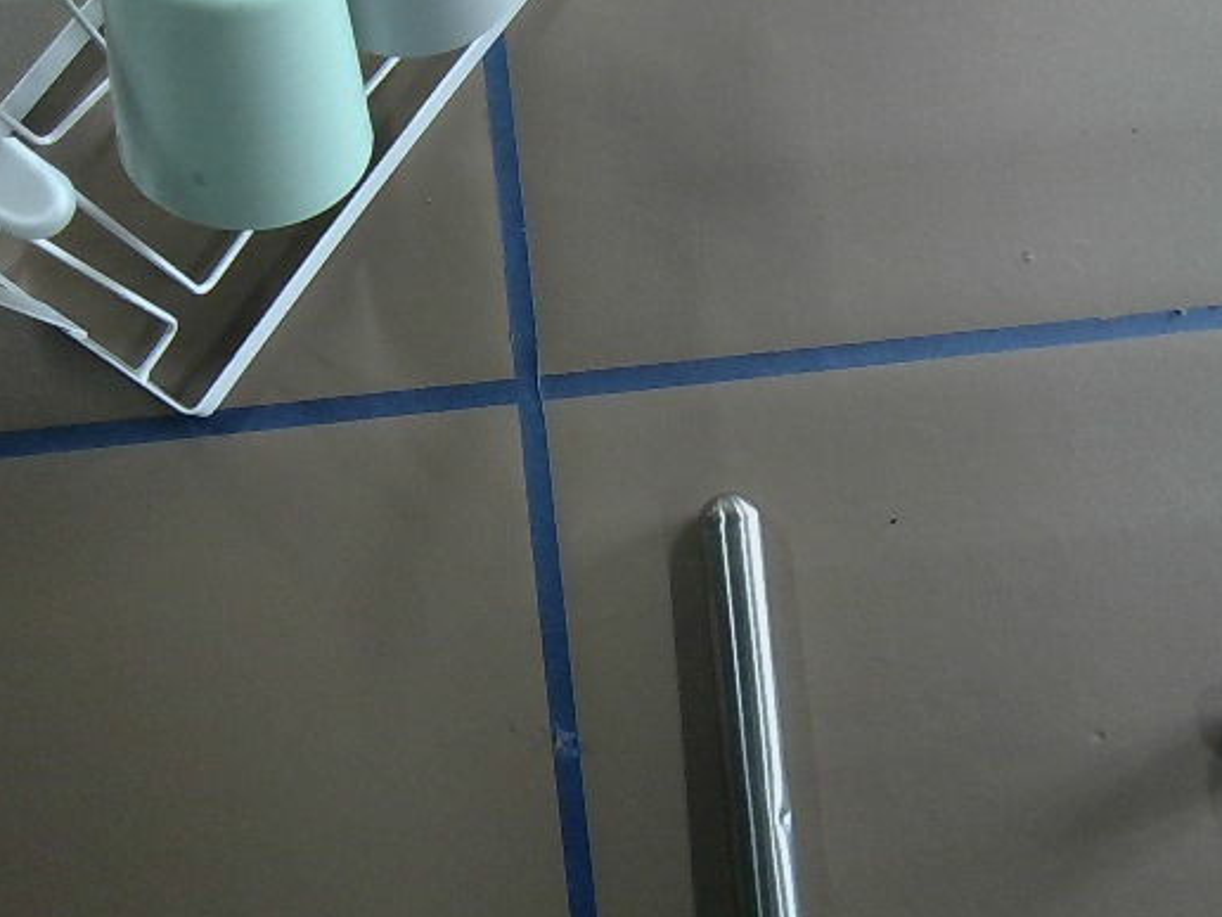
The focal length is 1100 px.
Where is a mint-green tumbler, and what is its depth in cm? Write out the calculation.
Pixel: (242, 124)
Endpoints: (110, 55), (348, 27)
Size in the image = sqrt((348 - 110)^2 + (55 - 27)^2) = 240 px
Physical size ≈ 6.3 cm
Depth = focal length * physical size / size in the image = 1100 * 6.3 / 240 = 28.9 cm
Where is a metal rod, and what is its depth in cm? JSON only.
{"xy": [732, 522], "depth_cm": 41.0}
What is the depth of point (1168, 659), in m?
0.432
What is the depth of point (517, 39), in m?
0.441
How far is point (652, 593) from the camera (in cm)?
42.1
